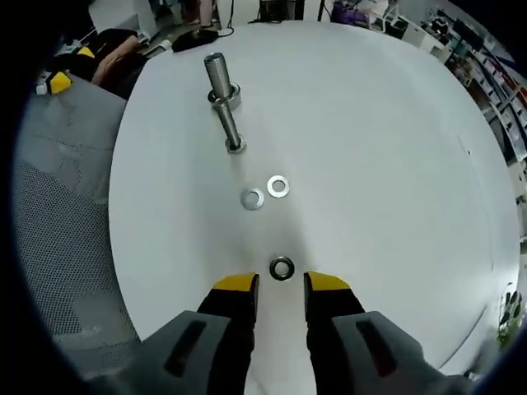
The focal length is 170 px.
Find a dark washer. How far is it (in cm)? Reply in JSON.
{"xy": [282, 268], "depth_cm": 12.5}
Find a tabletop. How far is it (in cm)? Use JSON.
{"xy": [395, 164], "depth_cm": 15.0}
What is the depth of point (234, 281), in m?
0.089
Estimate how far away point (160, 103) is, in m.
0.181
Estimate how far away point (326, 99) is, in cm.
17.3
